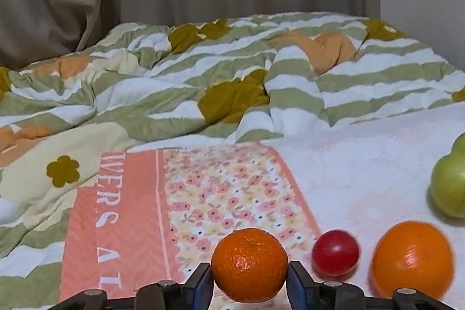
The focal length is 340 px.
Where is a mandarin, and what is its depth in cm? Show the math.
Pixel: (250, 265)
Edges: (211, 265), (288, 265)
Size in pixels = 288 - 211 = 77 px
True size ≈ 3.3 cm
Depth = focal length × true size / size in pixels = 340 × 3.3 / 77 = 14.6 cm
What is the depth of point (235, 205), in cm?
27.4
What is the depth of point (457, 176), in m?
0.227
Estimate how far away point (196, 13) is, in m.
1.235
